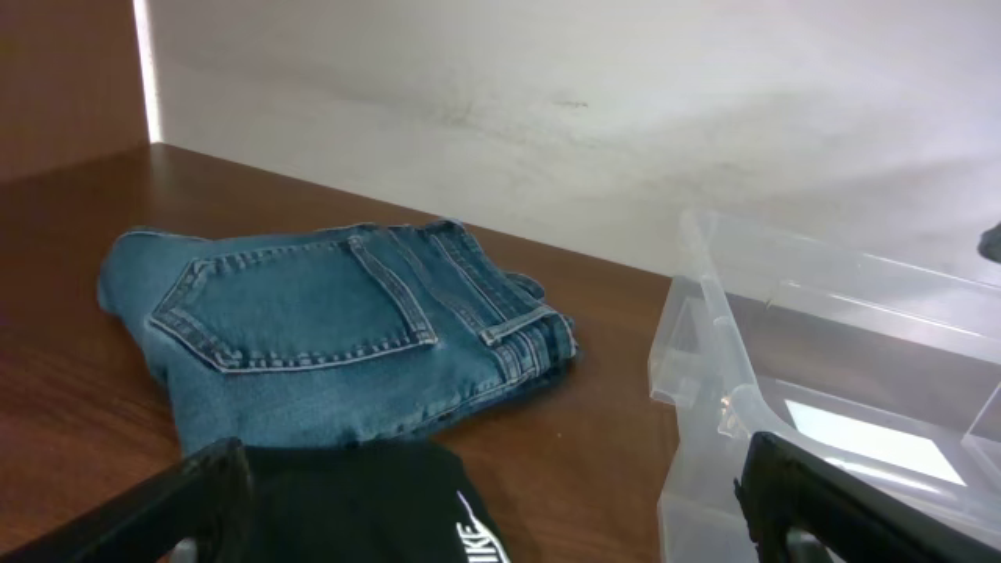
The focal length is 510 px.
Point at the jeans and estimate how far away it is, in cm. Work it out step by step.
Pixel: (335, 337)
Opposite edges: (136, 341), (569, 330)
Size in the image = √((569 − 136)² + (341 − 330)²) = 433 px
True size ≈ 27.8 cm
Distance = focal length × true size / size in the image = 510 × 27.8 / 433 = 32.7 cm
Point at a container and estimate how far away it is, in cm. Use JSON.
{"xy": [829, 344], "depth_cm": 44.6}
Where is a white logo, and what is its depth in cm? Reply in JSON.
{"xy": [477, 534], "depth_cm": 24.0}
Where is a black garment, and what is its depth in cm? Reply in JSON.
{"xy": [355, 505], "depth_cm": 24.1}
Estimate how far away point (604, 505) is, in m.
0.308
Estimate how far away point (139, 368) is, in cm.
33.2
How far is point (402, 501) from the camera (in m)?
0.248
